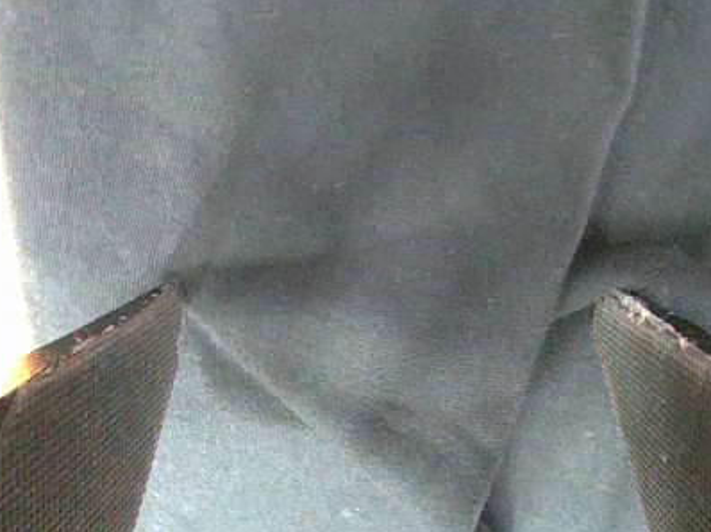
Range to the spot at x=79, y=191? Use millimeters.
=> 136 mm
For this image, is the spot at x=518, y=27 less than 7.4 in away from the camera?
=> yes
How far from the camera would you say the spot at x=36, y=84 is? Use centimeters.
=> 12.7 cm
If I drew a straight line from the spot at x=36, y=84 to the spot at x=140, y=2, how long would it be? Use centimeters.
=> 2.6 cm
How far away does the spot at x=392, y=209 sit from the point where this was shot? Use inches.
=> 5.1 in
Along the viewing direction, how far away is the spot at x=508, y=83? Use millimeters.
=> 116 mm
